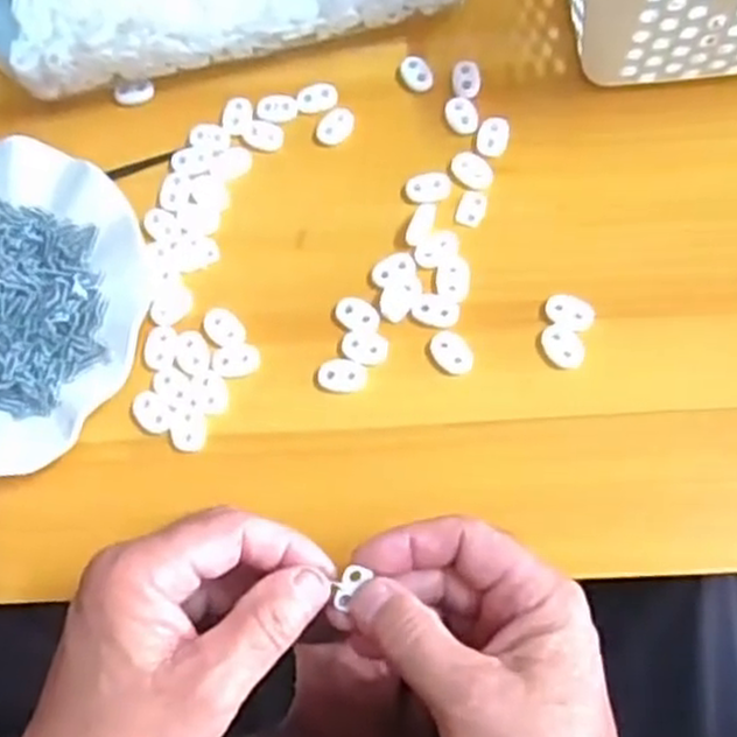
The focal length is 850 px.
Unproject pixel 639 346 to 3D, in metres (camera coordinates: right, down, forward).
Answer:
(0.137, -0.011, 0.424)

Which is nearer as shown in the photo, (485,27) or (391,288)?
(391,288)

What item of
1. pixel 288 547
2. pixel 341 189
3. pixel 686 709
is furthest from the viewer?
pixel 341 189

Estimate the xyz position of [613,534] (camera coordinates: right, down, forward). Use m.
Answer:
(0.117, 0.079, 0.403)

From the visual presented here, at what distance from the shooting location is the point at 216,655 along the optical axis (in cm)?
29.3

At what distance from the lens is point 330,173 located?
45.9 centimetres

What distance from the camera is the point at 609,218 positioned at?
0.438 metres

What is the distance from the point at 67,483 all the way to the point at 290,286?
147 millimetres

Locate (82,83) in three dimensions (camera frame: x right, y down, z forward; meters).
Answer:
(-0.157, -0.157, 0.468)

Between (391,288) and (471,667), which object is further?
(391,288)

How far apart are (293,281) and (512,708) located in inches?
9.31

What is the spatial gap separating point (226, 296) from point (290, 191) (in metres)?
0.069

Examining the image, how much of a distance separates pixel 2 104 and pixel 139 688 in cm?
36.5

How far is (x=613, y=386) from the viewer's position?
16.49 inches

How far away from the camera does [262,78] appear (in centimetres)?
47.8

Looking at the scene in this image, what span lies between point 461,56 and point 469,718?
1.139 ft

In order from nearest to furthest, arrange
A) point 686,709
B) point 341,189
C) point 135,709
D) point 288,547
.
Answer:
point 135,709, point 288,547, point 686,709, point 341,189

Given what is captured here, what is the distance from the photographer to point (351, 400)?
0.416 meters

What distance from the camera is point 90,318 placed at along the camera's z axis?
427mm

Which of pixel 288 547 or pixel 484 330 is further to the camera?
pixel 484 330

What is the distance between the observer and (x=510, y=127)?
1.485 feet

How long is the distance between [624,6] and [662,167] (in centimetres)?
9.0

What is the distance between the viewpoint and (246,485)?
0.414m
